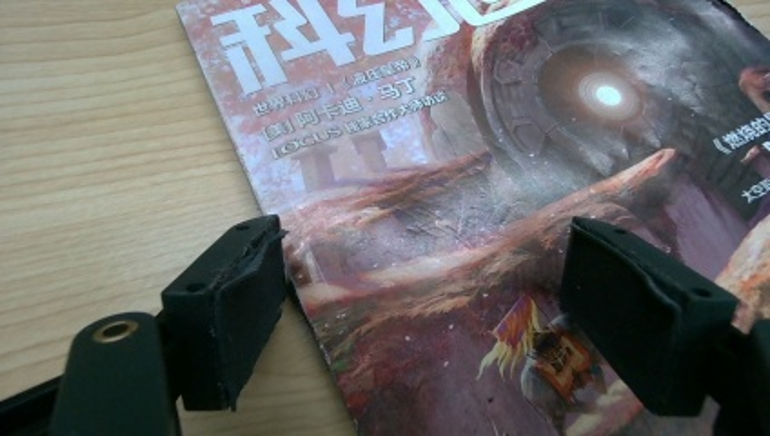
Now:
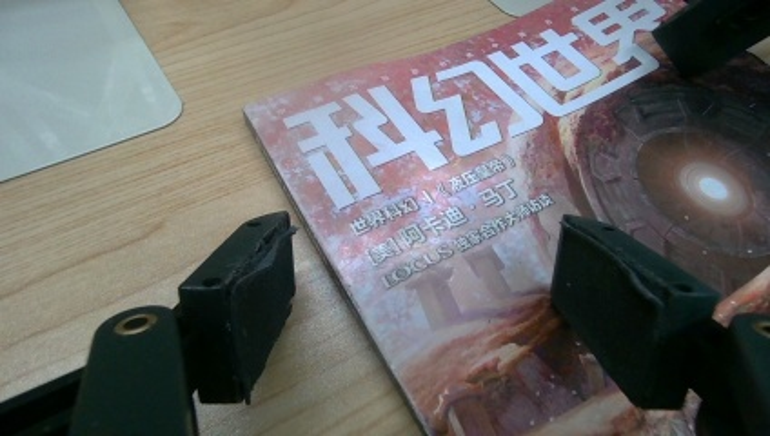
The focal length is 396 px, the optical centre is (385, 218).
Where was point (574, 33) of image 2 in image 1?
out of view
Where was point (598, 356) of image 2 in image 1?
on the gripper
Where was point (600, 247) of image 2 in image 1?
on the gripper
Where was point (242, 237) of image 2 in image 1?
on the gripper
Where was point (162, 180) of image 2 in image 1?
out of view
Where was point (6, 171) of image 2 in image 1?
out of view
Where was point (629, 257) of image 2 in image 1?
on the gripper
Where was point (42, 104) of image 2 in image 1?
out of view
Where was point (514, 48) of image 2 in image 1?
out of view
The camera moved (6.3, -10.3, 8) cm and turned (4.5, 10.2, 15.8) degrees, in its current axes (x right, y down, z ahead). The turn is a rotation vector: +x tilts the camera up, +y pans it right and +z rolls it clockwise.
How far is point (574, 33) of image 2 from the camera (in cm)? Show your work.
In image 1: out of view, so can't triangulate
Estimated depth ≈ 16.3 cm
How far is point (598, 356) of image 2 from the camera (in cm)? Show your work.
In image 1: it moves with the camera, so can't triangulate
Estimated depth ≈ 7.6 cm
